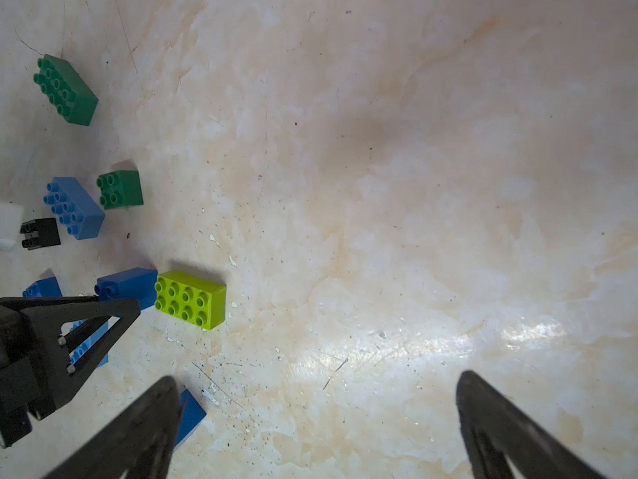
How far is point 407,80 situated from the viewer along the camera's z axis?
17.5 cm

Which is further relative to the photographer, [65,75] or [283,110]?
[65,75]

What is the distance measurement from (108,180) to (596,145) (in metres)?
0.362

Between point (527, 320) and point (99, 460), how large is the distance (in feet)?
0.666

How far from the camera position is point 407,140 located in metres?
0.180

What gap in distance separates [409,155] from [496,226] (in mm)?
66

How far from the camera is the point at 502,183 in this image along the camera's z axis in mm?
164

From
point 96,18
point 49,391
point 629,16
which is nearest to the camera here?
point 629,16

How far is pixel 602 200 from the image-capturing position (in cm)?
14.9

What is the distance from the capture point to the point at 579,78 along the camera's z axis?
145 millimetres

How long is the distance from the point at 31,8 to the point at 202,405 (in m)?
0.448

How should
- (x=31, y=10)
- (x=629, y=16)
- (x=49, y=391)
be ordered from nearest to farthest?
1. (x=629, y=16)
2. (x=49, y=391)
3. (x=31, y=10)

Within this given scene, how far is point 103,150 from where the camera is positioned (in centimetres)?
29.1

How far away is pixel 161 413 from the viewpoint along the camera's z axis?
8.6 cm

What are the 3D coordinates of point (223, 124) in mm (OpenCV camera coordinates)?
(-80, -90, 231)

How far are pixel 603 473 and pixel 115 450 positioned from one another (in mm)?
245

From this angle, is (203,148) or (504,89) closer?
(504,89)

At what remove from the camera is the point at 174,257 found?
27.2cm

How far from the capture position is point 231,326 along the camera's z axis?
0.844 feet

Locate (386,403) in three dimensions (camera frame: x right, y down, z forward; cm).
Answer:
(5.0, 11.2, 21.1)

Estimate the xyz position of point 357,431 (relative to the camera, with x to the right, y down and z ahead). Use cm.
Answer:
(3.0, 13.9, 22.3)

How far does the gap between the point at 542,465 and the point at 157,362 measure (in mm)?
335

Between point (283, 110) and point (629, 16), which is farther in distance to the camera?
point (283, 110)
